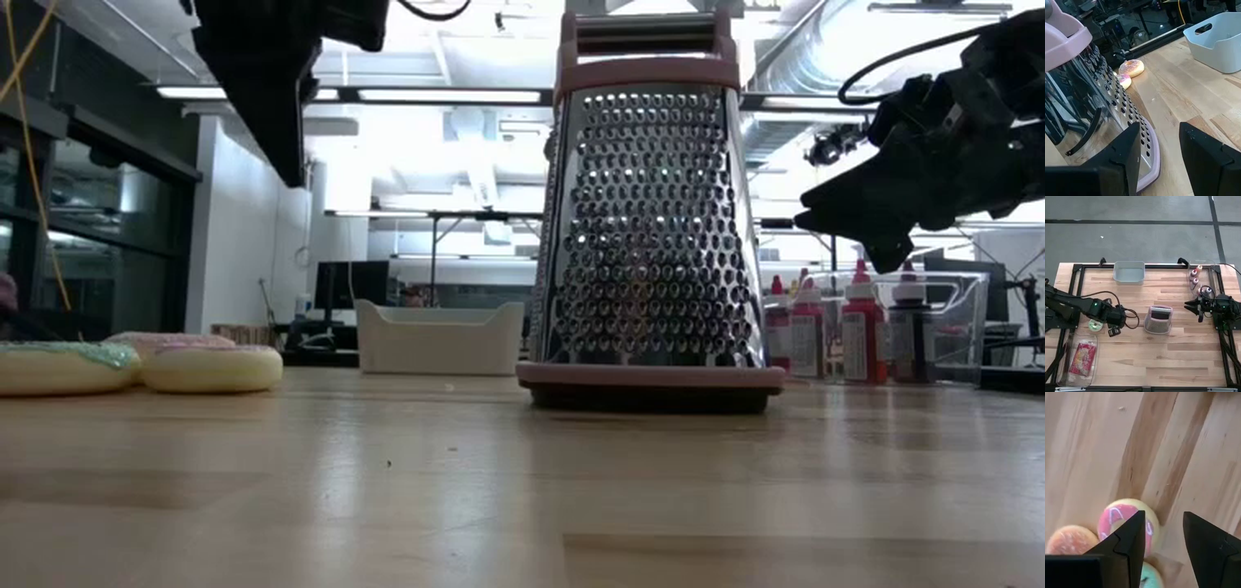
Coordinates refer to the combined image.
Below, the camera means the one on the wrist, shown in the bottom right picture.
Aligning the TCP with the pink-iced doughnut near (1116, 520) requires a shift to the left.
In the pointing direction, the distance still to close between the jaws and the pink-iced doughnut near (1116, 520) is 0.11 m.
